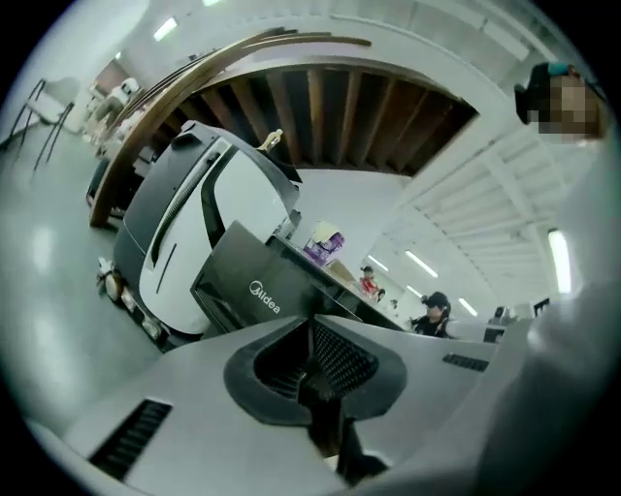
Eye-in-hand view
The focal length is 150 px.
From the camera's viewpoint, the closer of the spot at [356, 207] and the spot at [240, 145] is the spot at [240, 145].
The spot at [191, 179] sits 0.43 metres from the camera.
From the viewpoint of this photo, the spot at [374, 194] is 1.76 metres away.
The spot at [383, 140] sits 1.26 metres from the camera.
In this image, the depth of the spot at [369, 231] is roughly 1.76 metres.
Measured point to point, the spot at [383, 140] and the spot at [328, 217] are 1.06 metres apart.
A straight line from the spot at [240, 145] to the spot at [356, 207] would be 1.54 metres long.
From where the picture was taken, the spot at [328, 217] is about 1.75 metres away.
